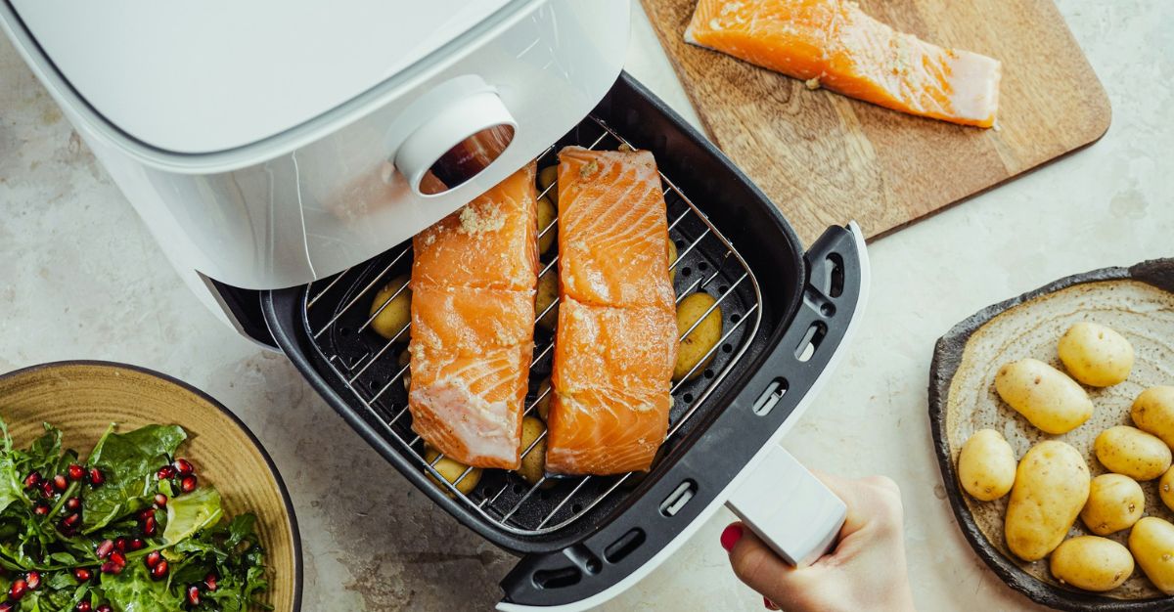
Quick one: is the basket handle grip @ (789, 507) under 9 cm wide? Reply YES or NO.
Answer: YES.
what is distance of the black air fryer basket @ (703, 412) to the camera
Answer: 66.9 cm.
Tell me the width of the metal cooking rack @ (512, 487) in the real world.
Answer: 19.4 cm.
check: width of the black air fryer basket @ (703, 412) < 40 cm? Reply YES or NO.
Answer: YES.
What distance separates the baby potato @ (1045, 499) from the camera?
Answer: 74.1 cm.
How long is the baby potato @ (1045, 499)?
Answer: 7.2 cm.
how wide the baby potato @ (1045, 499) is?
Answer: 4.2 cm.
